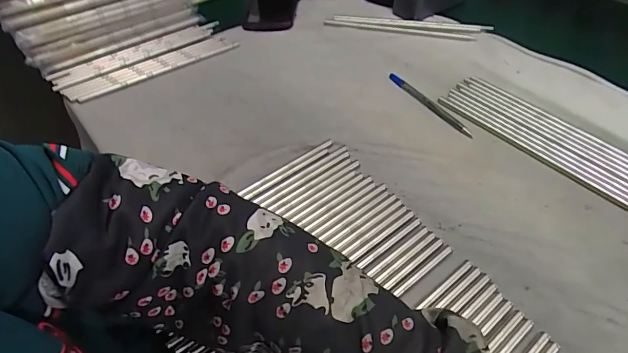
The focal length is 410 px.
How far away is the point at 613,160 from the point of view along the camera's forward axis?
0.401 m

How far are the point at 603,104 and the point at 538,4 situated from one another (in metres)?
0.403

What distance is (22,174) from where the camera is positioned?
0.191 m

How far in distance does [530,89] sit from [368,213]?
0.969 ft

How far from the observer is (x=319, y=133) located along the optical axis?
1.457 feet

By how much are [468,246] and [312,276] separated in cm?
18.8

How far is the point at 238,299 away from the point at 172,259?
0.135 ft

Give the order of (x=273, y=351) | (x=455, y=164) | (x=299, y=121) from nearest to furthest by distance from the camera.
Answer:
(x=273, y=351), (x=455, y=164), (x=299, y=121)

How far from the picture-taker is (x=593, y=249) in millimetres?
345

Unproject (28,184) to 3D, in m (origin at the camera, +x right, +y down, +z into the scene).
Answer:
(-0.134, 0.004, 0.190)

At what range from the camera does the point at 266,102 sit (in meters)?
0.501

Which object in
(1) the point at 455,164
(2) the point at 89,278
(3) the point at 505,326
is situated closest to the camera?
(2) the point at 89,278

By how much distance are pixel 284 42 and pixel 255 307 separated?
475mm

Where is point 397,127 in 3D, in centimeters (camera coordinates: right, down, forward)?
(9.5, -5.5, 45.7)

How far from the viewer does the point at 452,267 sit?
0.332 metres

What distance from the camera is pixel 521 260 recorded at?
338 mm

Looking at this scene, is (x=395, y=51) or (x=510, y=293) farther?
(x=395, y=51)

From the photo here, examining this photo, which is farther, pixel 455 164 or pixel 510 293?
pixel 455 164

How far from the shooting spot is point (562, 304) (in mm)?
309

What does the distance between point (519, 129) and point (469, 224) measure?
0.148 metres

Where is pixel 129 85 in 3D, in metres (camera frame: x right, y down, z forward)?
(-0.237, -0.116, 0.519)

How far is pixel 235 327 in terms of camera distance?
0.226m

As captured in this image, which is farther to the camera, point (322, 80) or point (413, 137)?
point (322, 80)
